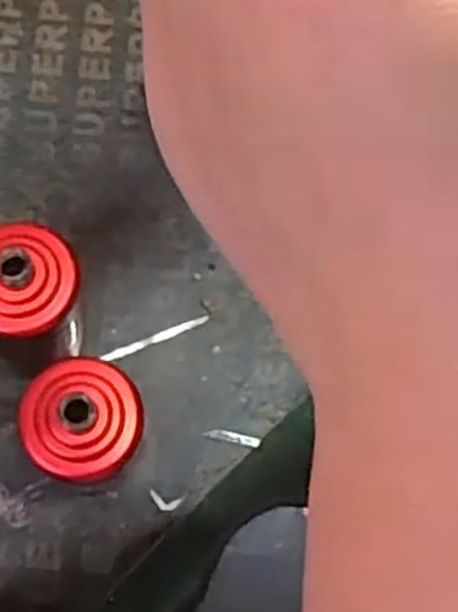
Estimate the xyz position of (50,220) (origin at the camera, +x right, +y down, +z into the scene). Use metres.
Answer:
(-0.163, -0.078, 0.773)

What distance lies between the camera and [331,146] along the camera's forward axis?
4.59 inches

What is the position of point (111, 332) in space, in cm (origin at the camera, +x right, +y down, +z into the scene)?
(-10.3, 2.3, 74.6)

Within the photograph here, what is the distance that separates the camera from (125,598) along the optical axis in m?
0.684

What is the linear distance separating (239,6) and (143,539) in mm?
635

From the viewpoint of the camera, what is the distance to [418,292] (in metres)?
0.123

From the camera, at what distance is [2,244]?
57.8 centimetres

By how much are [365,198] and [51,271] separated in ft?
1.573

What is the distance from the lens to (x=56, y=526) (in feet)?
2.294

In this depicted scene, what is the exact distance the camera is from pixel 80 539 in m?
0.698

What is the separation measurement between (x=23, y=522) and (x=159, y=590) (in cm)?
12.4

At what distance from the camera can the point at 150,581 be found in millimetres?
693

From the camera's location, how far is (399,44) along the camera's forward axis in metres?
0.109

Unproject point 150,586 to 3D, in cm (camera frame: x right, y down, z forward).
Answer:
(-6.4, 22.6, 69.2)

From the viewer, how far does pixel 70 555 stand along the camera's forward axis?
0.693 metres
